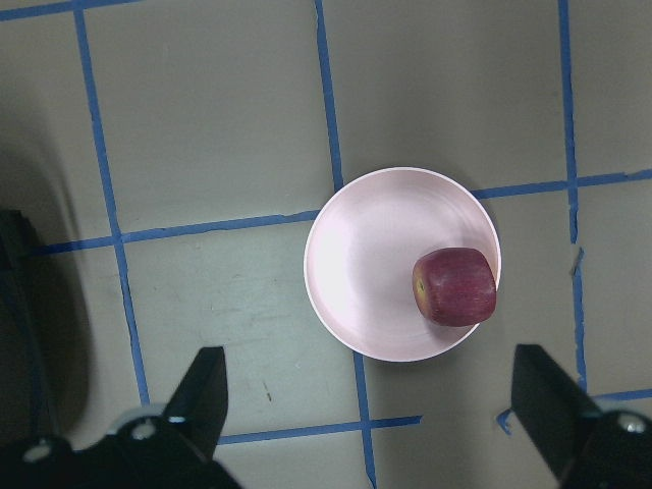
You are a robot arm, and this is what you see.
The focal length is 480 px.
Operator: Which side of the apple is its far side from the gripper, right or left, as the camera sees it?
a) right
b) left
Robot: a) right
Operator: In the camera view, which side of the apple, left or right, faces toward the gripper?
a) right
b) left
Robot: b) left
